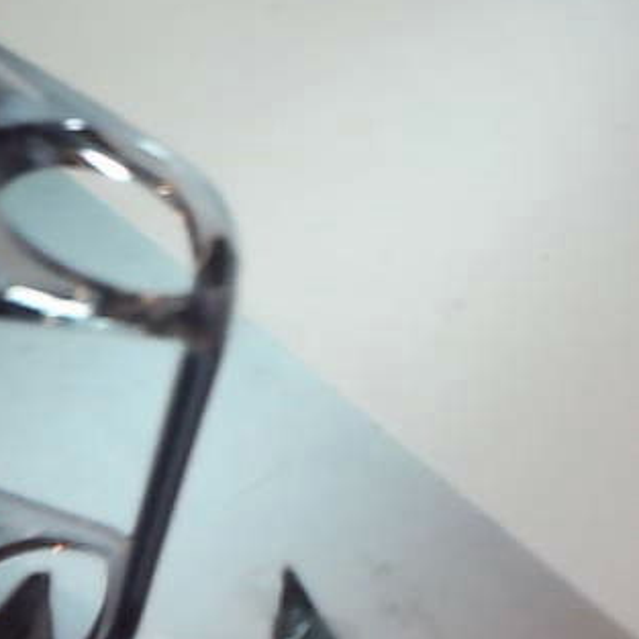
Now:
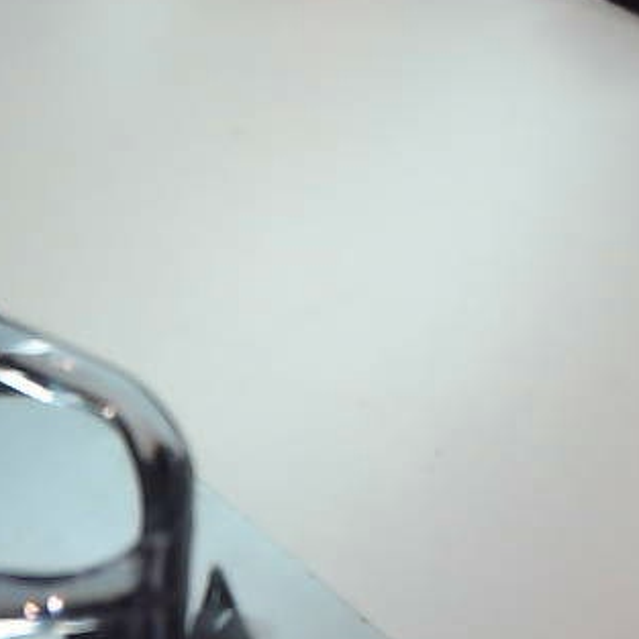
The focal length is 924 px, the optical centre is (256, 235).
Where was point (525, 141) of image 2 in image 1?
[563, 31]
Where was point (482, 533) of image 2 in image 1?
[502, 375]
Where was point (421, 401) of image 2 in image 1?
[449, 259]
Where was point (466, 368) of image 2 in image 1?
[493, 233]
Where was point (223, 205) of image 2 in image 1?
[261, 75]
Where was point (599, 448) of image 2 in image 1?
[618, 308]
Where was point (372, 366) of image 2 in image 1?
[403, 227]
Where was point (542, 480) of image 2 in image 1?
[561, 334]
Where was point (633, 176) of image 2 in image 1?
out of view
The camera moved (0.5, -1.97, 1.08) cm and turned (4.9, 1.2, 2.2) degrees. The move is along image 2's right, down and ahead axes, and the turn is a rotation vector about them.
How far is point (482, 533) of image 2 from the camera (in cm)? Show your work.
Same point in image 1: (502, 375)
Lens distortion: small
Without the rotation = (502, 375) rotated by (-4.9, -1.2, -2.2) degrees = (492, 447)
Parallax in y = 447 - 533 = -86 px
Pixels from centre = 447 - 235 = 212 px
Depth = (focal length · move down - pixels from centre · move ahead) / parallax = (924 · (-1.97) - 212 · 1.08) / (-86) = (-1820.28 - 228.96) / (-86) = -2049.24 / (-86) = 23.8 cm
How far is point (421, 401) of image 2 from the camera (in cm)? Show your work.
Same point in image 1: (449, 259)
Lens distortion: small
Without the rotation = (449, 259) rotated by (-4.9, -1.2, -2.2) degrees = (432, 331)
Parallax in y = 331 - 401 = -70 px
Pixels from centre = 331 - 235 = 96 px
Depth = (focal length · move down - pixels from centre · move ahead) / parallax = (924 · (-1.97) - 96 · 1.08) / (-70) = (-1820.28 - 103.68) / (-70) = -1923.96 / (-70) = 27.5 cm
